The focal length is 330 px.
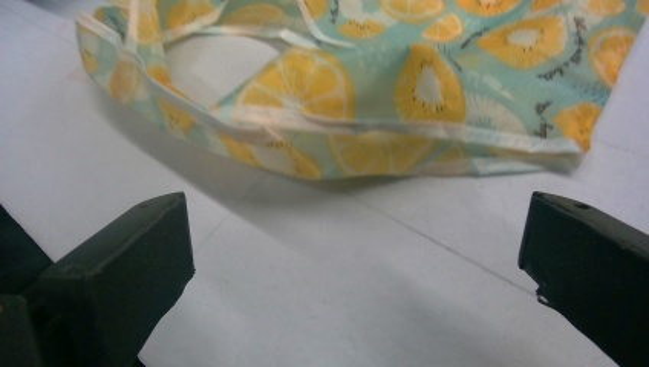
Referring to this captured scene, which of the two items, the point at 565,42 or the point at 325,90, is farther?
the point at 565,42

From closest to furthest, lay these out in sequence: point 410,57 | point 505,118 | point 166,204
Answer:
point 166,204
point 410,57
point 505,118

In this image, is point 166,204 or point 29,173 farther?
point 29,173

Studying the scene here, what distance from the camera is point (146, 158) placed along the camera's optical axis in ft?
0.640

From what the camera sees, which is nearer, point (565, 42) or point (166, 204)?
point (166, 204)

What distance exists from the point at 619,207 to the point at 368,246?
11.4 cm

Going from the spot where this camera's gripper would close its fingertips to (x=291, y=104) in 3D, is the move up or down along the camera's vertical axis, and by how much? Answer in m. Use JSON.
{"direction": "up", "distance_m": 0.037}

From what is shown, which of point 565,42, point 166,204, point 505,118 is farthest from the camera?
point 565,42

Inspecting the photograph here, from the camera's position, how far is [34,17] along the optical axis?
0.303 metres

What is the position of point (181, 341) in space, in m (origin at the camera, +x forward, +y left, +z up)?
(0.137, 0.059, -0.066)

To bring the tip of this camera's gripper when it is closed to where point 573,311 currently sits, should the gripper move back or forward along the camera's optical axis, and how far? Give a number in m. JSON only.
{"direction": "back", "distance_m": 0.038}

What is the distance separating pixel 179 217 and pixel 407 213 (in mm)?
106

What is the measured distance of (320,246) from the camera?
0.153 m

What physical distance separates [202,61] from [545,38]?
0.222 meters

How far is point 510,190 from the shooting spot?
0.519 ft

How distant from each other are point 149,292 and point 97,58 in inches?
7.37

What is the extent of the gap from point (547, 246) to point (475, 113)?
0.088m

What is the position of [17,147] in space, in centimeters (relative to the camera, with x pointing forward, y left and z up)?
(21.2, 19.6, 2.3)

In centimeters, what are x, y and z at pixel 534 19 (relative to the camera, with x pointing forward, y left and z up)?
(20.7, -13.3, 10.3)

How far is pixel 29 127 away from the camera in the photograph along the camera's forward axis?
221 millimetres

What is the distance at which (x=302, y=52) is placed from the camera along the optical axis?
134 mm

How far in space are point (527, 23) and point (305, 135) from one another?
0.174 m

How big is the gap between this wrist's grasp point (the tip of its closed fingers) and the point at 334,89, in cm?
4.4

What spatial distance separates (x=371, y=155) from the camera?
147 mm

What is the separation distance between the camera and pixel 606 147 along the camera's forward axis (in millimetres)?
166

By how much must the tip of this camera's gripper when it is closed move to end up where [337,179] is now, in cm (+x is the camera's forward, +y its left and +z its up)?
(5.9, 0.2, 0.8)

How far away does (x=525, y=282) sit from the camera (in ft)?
0.441
